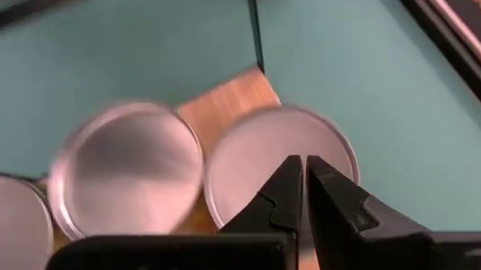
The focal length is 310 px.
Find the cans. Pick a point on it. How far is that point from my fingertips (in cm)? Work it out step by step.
Where the fingertips would meet: pixel (310, 174), depth ~ 10.9 cm
Cans: pixel (126, 169), depth ~ 13.1 cm
Ahead = object depth - fingertip depth = 13.1 - 10.9 = 2.2 cm
Right of the fingertips ~ -7.7 cm
Down from the fingertips ~ 0.2 cm
Distance = sqrt(ahead**2 + right**2 + down**2) = sqrt(2.2**2 + (-7.7)**2 + 0.2**2) = 8.0 cm
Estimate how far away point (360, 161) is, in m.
0.274
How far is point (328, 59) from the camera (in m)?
0.304
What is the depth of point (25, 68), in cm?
30.8
